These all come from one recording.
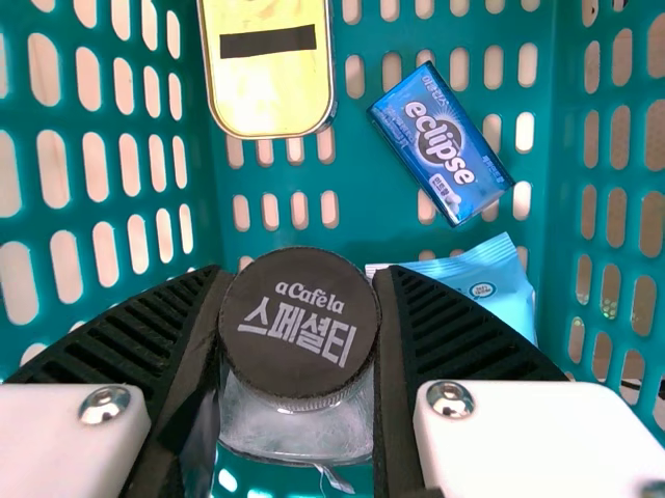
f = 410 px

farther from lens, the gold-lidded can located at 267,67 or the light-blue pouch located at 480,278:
light-blue pouch
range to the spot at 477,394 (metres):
0.067
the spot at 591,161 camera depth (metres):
0.189
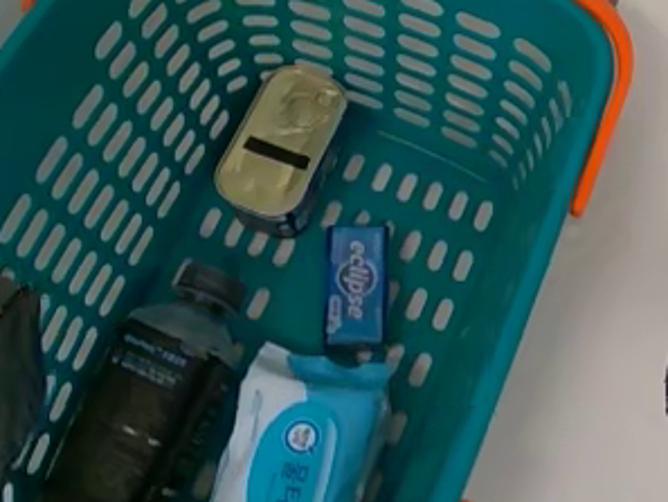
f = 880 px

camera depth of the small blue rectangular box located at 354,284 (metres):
0.535
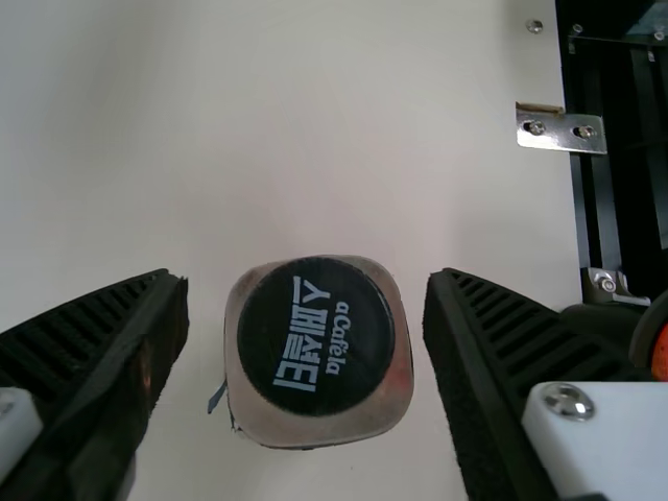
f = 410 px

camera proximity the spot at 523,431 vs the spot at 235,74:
spot at 523,431
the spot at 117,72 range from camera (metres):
0.302
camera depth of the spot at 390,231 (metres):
0.278
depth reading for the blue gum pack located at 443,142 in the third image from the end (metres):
0.201
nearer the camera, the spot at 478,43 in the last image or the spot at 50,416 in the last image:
spot at 50,416 in the last image
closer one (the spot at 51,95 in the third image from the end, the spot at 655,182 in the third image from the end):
spot at 51,95 in the third image from the end
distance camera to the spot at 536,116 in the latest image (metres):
0.311
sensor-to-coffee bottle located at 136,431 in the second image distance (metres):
0.473
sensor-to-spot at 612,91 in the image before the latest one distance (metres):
0.372
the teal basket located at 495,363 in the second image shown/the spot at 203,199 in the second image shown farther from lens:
spot at 203,199 in the second image shown
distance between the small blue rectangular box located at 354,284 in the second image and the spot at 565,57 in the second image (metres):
0.190
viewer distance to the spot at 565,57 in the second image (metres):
0.424
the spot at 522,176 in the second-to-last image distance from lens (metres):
0.511
